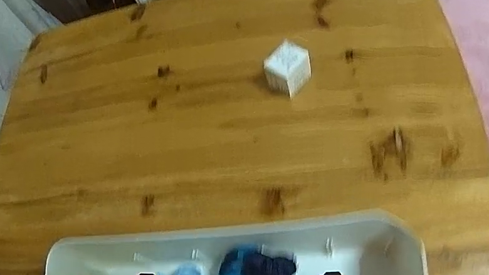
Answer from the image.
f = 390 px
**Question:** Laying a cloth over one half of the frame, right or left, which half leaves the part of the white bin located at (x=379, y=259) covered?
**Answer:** right

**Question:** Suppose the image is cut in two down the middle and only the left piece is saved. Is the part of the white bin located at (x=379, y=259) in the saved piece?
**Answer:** no

